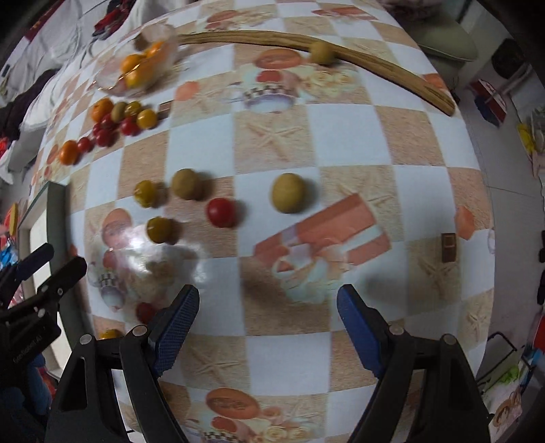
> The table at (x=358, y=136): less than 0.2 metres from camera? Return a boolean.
true
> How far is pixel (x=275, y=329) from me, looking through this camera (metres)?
Depth: 0.147 metres.
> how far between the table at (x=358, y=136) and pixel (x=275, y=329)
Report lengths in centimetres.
About 16.8 centimetres.
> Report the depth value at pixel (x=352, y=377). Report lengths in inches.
It's about 5.3 inches away.
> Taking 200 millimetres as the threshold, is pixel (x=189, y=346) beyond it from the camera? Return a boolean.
false
